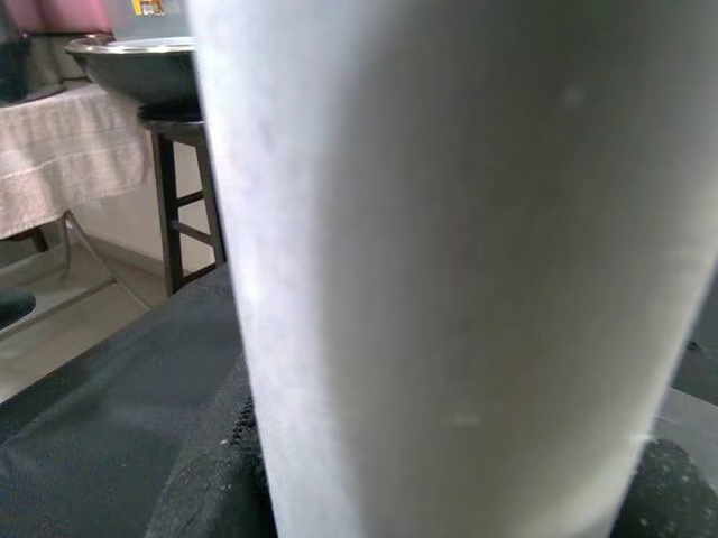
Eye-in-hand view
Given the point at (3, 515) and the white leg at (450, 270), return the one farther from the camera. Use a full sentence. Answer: In this photo, of the point at (3, 515) and the white leg at (450, 270), the more distant one is the point at (3, 515).
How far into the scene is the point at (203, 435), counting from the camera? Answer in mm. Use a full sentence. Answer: The point at (203, 435) sits 69 mm from the camera.
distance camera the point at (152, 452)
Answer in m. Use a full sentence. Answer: The point at (152, 452) sits 0.156 m from the camera.
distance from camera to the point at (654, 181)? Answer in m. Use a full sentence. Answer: The point at (654, 181) sits 0.047 m from the camera.
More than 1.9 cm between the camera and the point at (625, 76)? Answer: Yes
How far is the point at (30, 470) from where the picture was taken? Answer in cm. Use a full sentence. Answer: The estimated depth of the point at (30, 470) from the camera is 14.9 cm.
